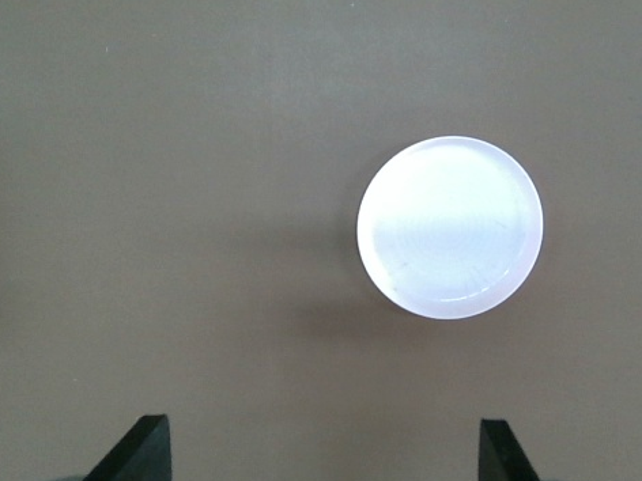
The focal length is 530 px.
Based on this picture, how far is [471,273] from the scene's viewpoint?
0.530m

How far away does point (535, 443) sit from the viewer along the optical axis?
0.565m

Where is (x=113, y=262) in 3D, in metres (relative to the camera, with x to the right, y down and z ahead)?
(-0.214, 0.023, 0.563)

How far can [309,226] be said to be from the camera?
54.0 centimetres

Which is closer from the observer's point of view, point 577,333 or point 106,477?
point 106,477

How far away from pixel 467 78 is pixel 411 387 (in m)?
0.327

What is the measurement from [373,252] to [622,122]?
27.8 centimetres

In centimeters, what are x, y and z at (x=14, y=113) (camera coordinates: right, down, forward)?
(-30.2, -12.6, 54.2)

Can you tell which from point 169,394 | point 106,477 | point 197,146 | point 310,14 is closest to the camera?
point 106,477

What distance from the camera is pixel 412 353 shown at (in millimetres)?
558

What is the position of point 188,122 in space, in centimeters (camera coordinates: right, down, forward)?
(-13.0, -11.6, 53.0)

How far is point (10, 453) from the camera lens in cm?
61.5

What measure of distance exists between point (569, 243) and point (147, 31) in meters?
0.467

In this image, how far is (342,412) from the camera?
1.890 ft

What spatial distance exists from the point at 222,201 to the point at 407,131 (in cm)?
19.9

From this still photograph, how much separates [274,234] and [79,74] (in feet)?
0.800

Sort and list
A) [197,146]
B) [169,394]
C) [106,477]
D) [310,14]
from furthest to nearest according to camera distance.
[169,394], [197,146], [310,14], [106,477]

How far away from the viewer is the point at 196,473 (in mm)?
603

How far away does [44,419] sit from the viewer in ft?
1.981

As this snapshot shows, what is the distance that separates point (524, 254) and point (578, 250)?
0.061m

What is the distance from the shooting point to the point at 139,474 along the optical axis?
13.3cm

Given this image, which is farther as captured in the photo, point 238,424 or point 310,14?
point 238,424

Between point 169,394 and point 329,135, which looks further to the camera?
point 169,394
